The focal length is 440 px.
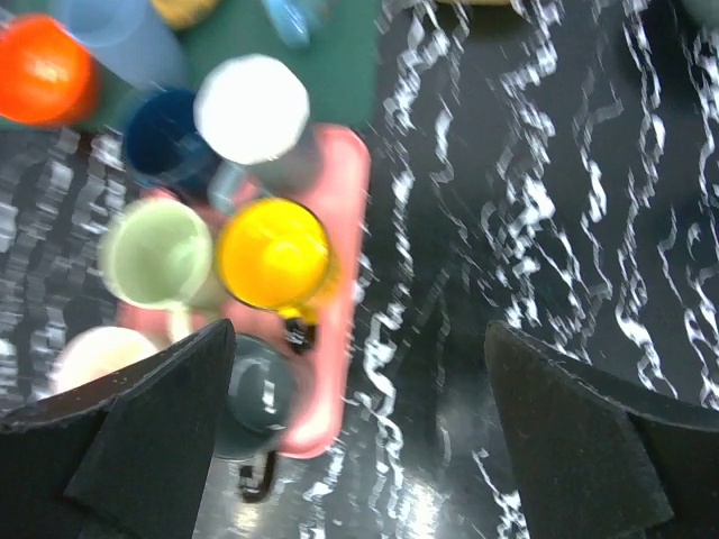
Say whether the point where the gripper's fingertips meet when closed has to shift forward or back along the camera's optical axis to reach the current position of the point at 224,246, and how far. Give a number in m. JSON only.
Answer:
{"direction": "forward", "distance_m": 0.190}

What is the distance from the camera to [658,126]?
0.406 m

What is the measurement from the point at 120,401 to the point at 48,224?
1.598 feet

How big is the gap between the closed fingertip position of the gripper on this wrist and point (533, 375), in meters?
0.060

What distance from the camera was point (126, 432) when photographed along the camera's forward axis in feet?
0.271

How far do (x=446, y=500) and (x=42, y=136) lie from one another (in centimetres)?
56.6

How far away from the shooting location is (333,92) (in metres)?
0.452

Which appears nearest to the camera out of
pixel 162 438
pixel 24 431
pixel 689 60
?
pixel 24 431

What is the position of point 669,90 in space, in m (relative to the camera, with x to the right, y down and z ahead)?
(0.288, -0.174, 0.411)

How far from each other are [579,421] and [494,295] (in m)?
0.319

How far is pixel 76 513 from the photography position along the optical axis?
0.228 feet

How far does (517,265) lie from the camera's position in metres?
0.397

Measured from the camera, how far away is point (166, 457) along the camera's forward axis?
0.099 metres

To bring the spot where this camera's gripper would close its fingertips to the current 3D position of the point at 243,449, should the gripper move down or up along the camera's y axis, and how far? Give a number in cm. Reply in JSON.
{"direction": "down", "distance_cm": 12.1}

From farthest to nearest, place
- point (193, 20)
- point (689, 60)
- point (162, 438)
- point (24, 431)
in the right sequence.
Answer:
point (193, 20), point (689, 60), point (162, 438), point (24, 431)

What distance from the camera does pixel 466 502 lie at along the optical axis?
36.4 centimetres

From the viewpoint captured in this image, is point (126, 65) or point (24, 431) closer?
point (24, 431)

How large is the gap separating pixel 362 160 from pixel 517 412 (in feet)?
1.142

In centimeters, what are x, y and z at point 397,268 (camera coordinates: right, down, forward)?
(3.1, -0.5, 41.0)

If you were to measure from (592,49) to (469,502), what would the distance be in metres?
0.439

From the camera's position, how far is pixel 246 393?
38.4 centimetres

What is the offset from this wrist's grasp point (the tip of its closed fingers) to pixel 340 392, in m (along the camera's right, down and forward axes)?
(-0.019, 0.085, 0.241)

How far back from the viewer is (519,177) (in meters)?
0.412

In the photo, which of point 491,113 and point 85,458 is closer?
point 85,458

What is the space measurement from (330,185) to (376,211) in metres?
0.053

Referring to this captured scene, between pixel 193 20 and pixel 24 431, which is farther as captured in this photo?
pixel 193 20

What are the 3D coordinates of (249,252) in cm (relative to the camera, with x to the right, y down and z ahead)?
(-9.8, -1.9, 37.8)
